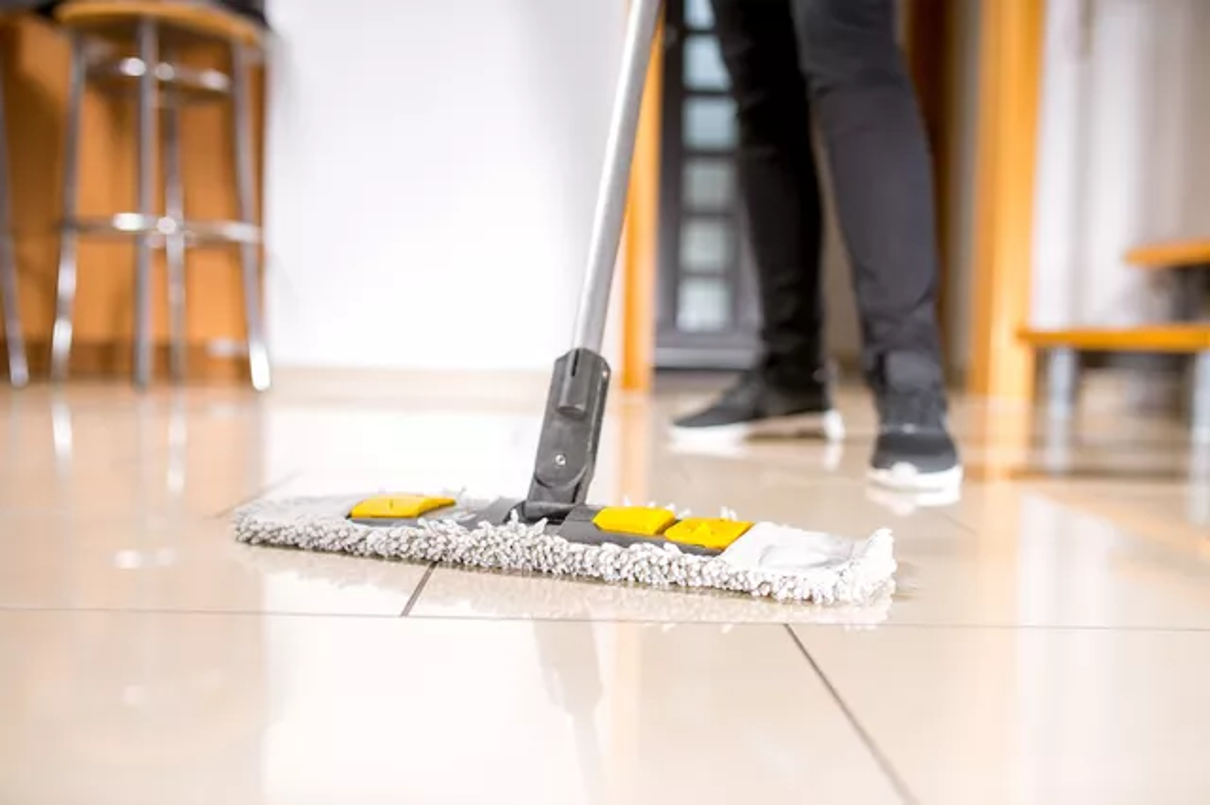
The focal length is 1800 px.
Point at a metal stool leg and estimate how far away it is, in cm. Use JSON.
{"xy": [146, 197], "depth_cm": 354.4}
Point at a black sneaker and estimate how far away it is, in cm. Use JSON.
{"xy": [766, 411], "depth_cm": 257.5}
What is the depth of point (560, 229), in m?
3.603
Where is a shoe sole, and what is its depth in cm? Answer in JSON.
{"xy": [768, 429], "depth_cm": 273.4}
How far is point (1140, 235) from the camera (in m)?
4.025
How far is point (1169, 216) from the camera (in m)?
4.023
